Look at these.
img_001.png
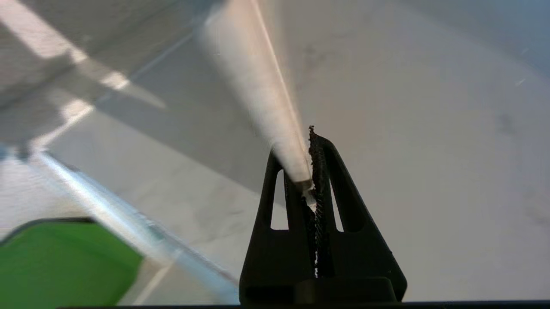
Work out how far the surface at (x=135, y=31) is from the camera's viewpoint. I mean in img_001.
0.280 metres
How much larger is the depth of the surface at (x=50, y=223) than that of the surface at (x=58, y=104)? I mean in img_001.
0.081 metres
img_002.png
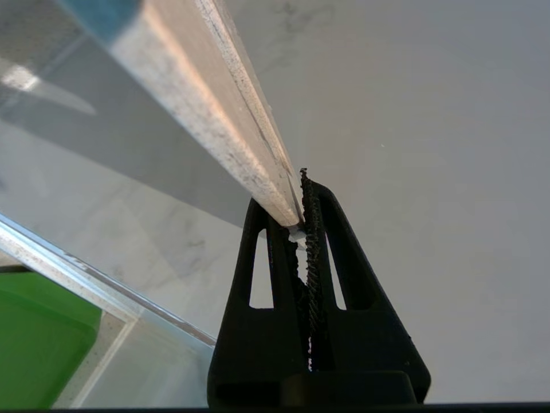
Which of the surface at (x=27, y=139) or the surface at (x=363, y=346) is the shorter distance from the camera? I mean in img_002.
the surface at (x=363, y=346)
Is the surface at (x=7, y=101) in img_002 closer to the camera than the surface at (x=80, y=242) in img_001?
yes
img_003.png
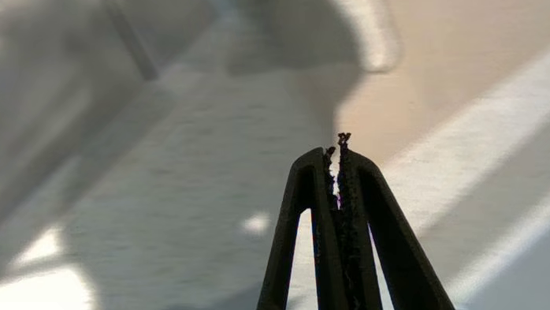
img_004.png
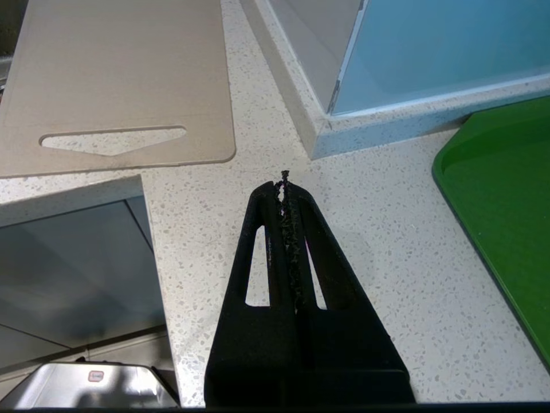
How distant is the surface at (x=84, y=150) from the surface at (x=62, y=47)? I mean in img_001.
0.096 metres
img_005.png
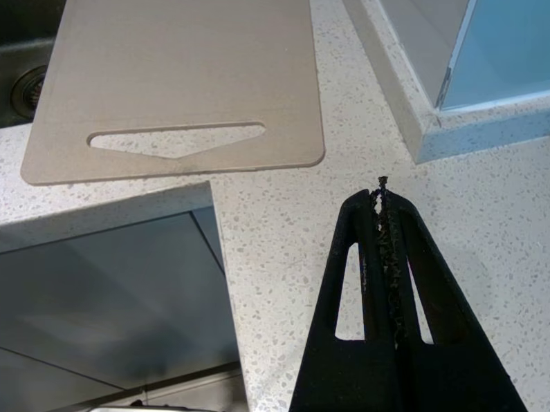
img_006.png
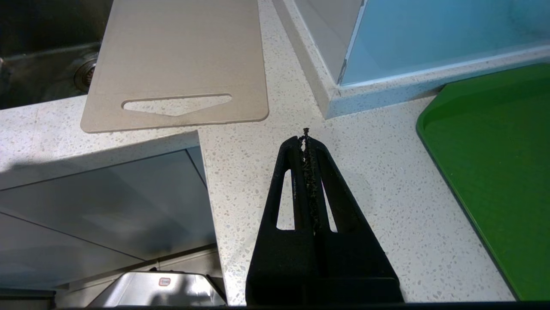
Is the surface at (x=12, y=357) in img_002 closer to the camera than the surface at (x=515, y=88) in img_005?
no
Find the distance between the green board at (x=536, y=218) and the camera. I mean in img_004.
0.363 metres
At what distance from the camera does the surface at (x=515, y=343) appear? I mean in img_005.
0.270 metres
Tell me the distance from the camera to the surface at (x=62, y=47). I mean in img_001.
0.242 metres
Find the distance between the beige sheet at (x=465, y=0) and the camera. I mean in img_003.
0.238 metres
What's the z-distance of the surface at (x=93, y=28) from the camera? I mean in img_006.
0.653 metres
